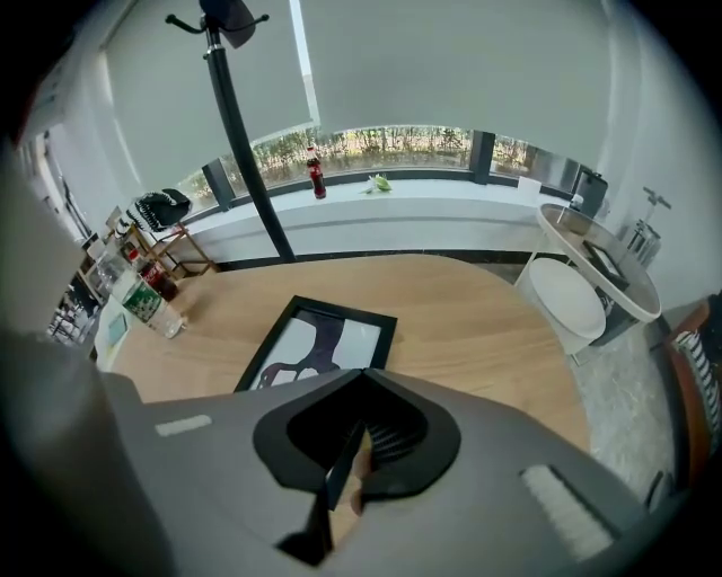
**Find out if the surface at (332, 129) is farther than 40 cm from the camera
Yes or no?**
yes

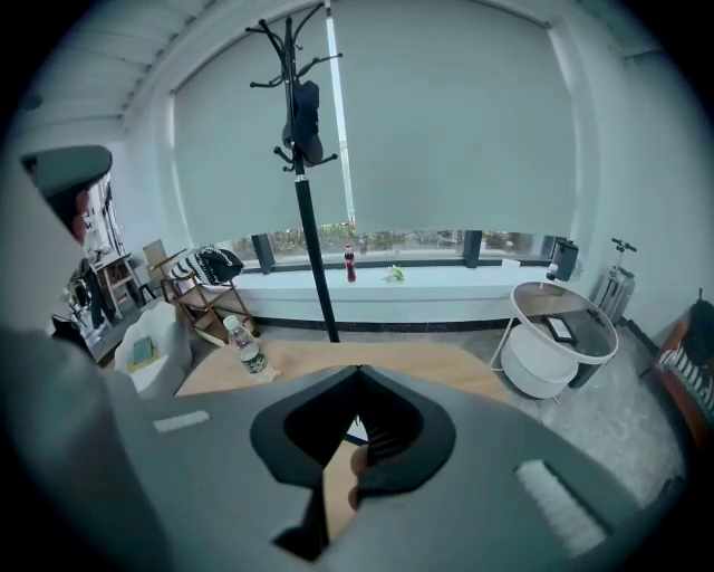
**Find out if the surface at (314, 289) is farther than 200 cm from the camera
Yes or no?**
no

